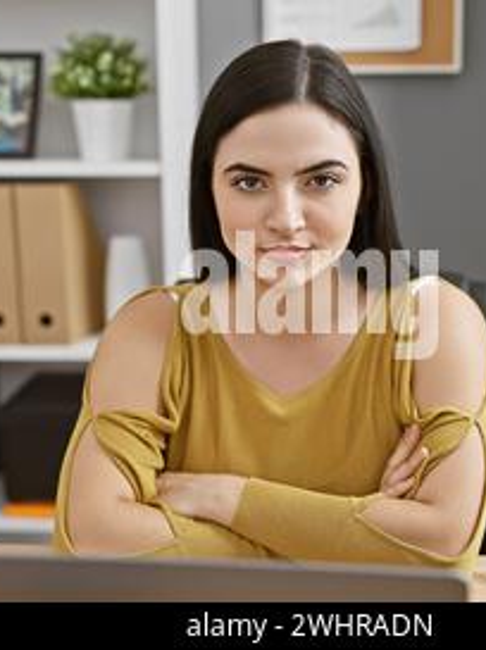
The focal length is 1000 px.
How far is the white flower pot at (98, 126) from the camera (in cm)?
200.6
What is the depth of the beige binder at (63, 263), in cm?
197.4
